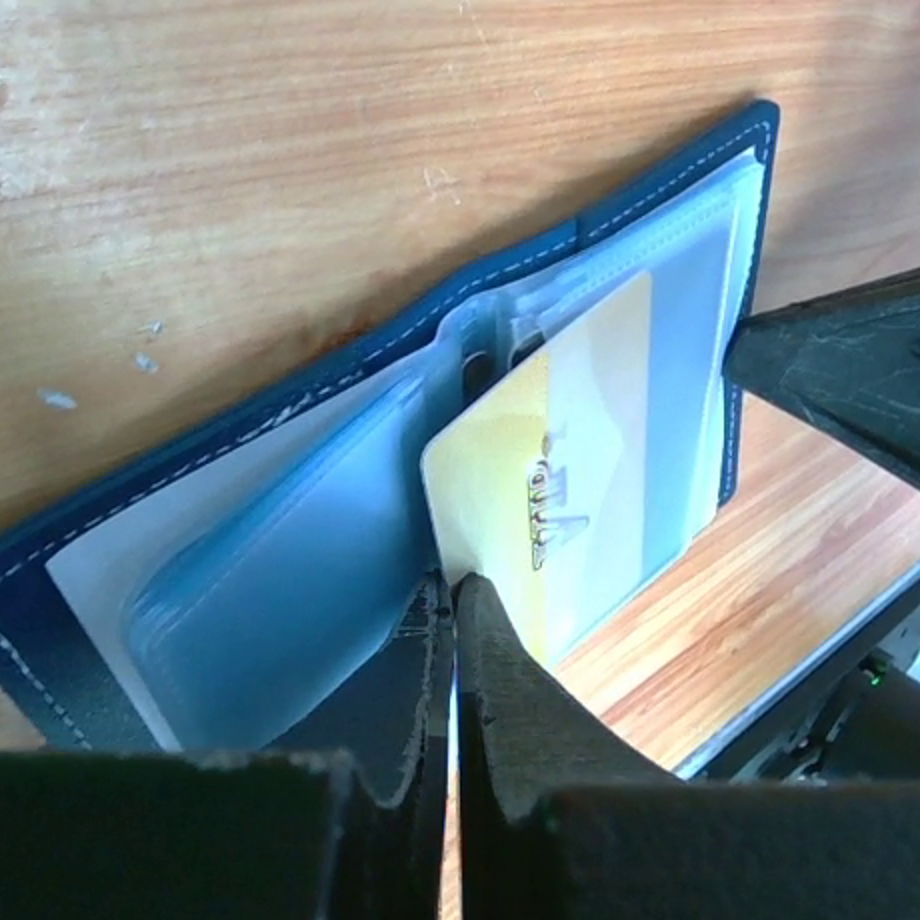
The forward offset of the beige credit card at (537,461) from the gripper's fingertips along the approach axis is 1.8 cm.
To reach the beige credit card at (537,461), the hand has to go right.
